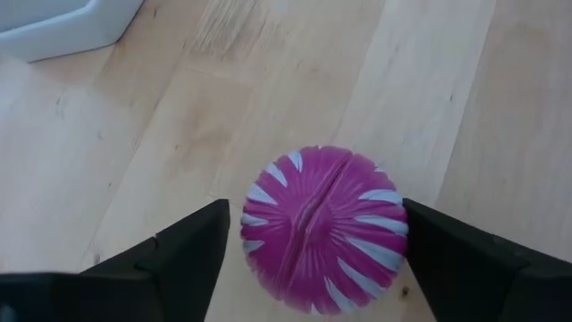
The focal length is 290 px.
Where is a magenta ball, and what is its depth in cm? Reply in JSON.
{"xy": [324, 219], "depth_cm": 8.2}
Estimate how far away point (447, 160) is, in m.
0.117
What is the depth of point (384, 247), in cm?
8.0
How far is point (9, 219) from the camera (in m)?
0.155
